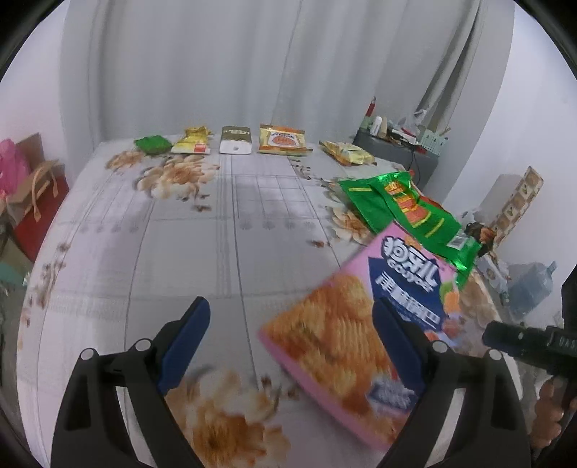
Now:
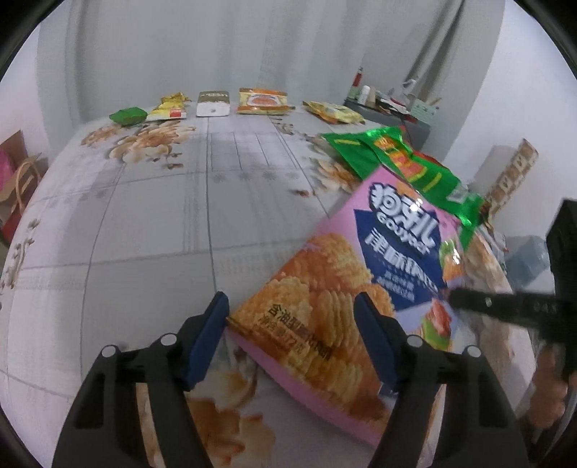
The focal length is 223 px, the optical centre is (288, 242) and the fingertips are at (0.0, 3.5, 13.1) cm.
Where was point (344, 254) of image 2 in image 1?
[356, 290]
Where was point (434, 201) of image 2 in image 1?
[435, 248]
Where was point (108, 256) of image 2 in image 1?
[146, 292]
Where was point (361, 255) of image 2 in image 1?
[371, 292]
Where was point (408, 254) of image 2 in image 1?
[413, 292]
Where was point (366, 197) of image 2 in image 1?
[379, 247]
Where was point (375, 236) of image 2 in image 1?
[385, 278]
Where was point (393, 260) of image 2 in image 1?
[399, 298]
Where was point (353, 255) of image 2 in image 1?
[364, 291]
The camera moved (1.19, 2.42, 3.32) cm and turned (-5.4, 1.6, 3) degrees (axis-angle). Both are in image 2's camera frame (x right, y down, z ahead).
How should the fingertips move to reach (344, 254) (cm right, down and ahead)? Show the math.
In image 1: (356, 290)
Lens distortion: too large to triangulate
Estimated depth ≈ 15.1 cm
Right of the camera = (x - centre x) × depth / focal length = (344 - 288) × 15.1 / 223 = 3.8 cm
Down from the camera = (y - centre y) × depth / focal length = (254 - 242) × 15.1 / 223 = 0.8 cm
From the fingertips = (right, down, depth) - fingertips = (3.8, 0.8, 15.1) - (0.0, 3.5, 13.1) = (3.8, -2.7, 2.0) cm
Between the fingers? no
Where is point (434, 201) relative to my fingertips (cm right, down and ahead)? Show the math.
In image 1: (435, 248)
Lens distortion: too large to triangulate
Estimated depth ≈ 23.7 cm
Right of the camera ≈ 18.6 cm
Down from the camera ≈ -5.3 cm
From the fingertips = (right, down, depth) - fingertips = (18.6, -5.3, 23.7) - (0.0, 3.5, 13.1) = (18.6, -8.8, 10.6) cm
Between the fingers? no
